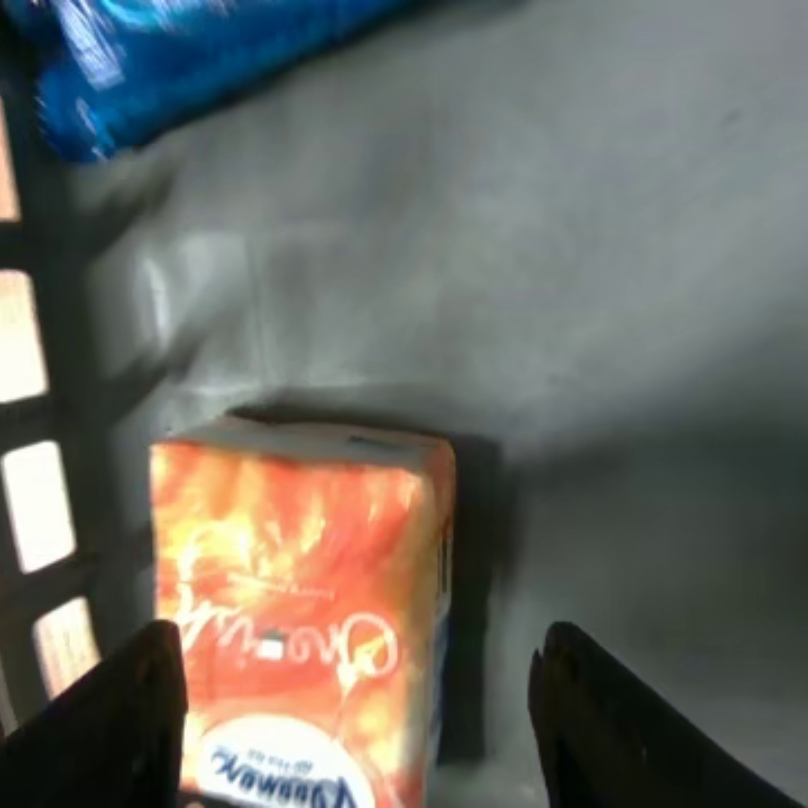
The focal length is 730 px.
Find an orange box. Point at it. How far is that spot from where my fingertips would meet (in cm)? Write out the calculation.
Where the fingertips would meet: at (346, 664), depth ≈ 9.5 cm
Orange box: at (299, 508), depth ≈ 12.4 cm
Forward = object depth − fingertip depth = 12.4 − 9.5 = 2.9 cm
Right of the fingertips ≈ -0.8 cm
Down from the fingertips ≈ -1.6 cm
Distance = √(forward² + right² + down²) = √(2.9² + (-0.8)² + (-1.6)²) = 3.4 cm
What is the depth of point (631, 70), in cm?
11.7
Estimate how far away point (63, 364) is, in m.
0.156
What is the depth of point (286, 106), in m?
0.140
